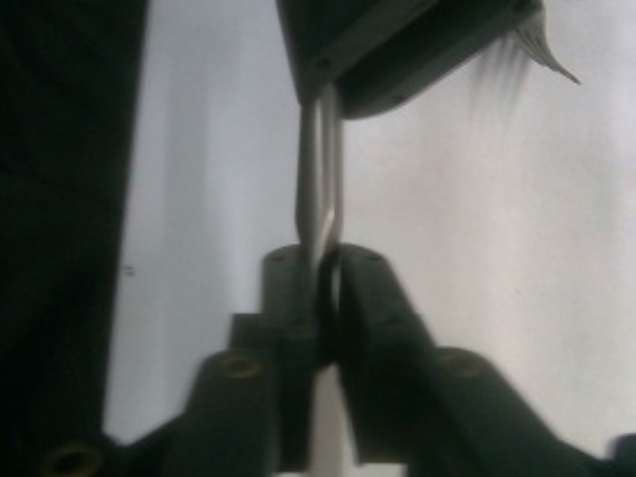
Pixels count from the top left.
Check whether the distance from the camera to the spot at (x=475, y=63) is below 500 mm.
yes
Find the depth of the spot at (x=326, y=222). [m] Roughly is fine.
0.09 m
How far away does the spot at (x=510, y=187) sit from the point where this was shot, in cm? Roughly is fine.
20 cm
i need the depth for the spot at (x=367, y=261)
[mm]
93 mm
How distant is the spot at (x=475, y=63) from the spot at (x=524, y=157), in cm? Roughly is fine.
4 cm
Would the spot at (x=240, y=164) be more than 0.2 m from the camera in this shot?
no
